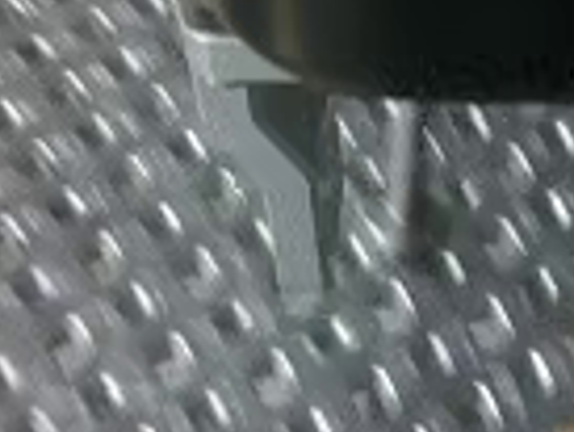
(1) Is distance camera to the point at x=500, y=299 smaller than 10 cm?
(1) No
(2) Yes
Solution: 1
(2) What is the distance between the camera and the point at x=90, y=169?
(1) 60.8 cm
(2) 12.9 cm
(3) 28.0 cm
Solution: 3
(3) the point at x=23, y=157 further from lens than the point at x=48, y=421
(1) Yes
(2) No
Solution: 1
